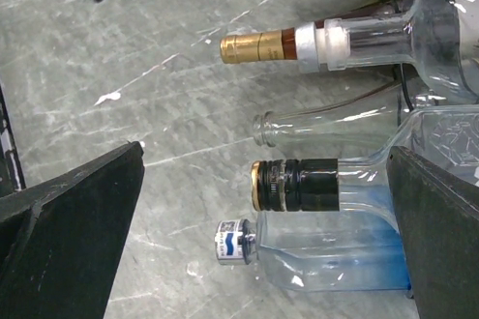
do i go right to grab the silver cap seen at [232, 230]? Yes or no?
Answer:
no
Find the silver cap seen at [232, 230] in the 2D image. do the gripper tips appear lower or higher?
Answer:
In the 2D image, the gripper tips appear higher than the silver cap seen at [232, 230].
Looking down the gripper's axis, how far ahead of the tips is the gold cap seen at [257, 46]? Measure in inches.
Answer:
The gold cap seen at [257, 46]: 8.7 in.
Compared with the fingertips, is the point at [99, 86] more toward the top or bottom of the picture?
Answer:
The point at [99, 86] is closer to the top edge than the fingertips.
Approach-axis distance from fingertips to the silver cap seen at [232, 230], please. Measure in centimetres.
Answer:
4.9 cm more.
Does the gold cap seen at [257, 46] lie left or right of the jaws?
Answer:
From what I can see, left.
